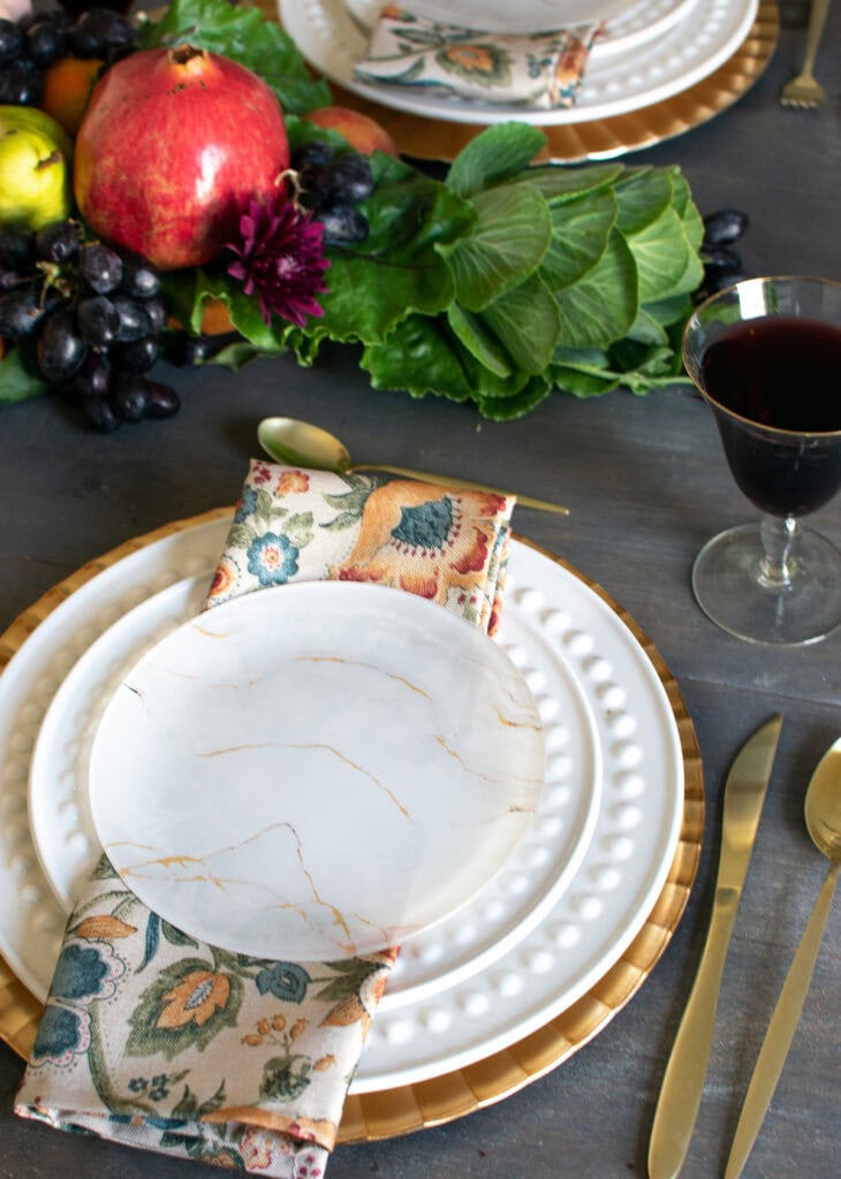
From where the picture was taken, the peach seen at (354, 129) is about 983 millimeters away.
The distance between the camera and the white dinner plate seen at (426, 950) comes out to 683 millimeters.
Of the pomegranate and the marbled dessert plate seen at (316, 770), the camera is farther from the pomegranate.
The camera depth at the floral napkin seen at (198, 997) is 661 millimeters.
